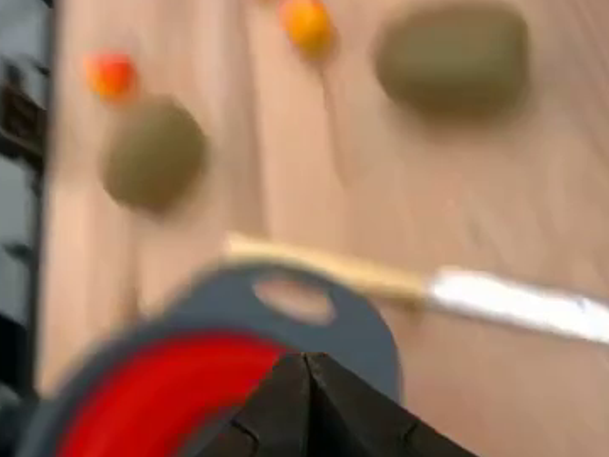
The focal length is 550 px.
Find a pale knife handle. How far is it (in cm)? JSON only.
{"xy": [378, 280], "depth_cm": 26.9}
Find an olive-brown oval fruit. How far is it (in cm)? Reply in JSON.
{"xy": [450, 60], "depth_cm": 24.2}
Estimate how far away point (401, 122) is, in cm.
29.1
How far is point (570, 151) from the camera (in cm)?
24.6
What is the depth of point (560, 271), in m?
0.236
